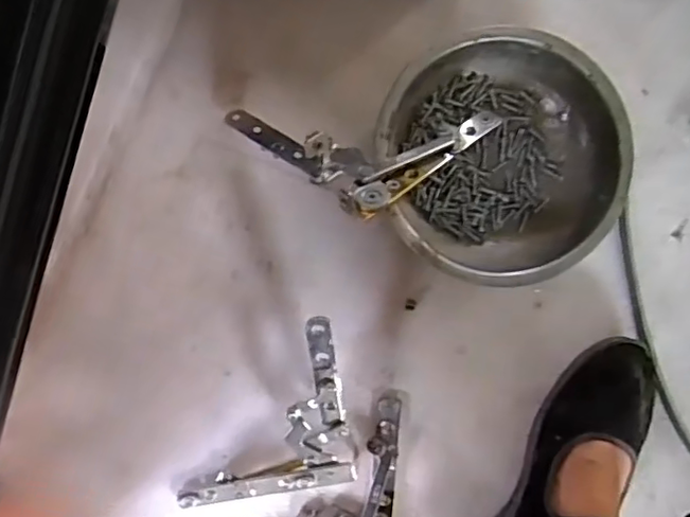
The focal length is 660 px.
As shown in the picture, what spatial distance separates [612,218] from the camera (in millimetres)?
466

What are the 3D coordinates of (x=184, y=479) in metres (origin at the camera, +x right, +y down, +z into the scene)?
(-0.129, 0.179, 0.530)

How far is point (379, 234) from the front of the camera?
1.697 ft

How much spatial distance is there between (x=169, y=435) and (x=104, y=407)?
2.18 inches

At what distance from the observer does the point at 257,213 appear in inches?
20.47

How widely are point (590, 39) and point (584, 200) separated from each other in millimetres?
130

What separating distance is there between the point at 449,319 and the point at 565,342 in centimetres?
9.9

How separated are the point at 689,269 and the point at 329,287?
30.4cm

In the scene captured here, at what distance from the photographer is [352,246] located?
52.1 cm

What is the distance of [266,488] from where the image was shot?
527 millimetres

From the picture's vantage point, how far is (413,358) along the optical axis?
0.54m

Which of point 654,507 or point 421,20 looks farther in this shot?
point 654,507

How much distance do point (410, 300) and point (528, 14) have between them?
242 mm

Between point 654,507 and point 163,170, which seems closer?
point 163,170

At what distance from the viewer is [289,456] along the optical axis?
0.53 metres

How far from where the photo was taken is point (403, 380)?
54.2 cm

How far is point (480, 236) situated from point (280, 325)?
0.575 feet

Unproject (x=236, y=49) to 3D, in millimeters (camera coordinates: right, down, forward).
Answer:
(-83, -161, 504)

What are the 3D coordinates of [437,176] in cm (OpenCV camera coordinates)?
(7.2, -6.4, 50.8)

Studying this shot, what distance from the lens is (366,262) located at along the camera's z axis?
0.52 meters
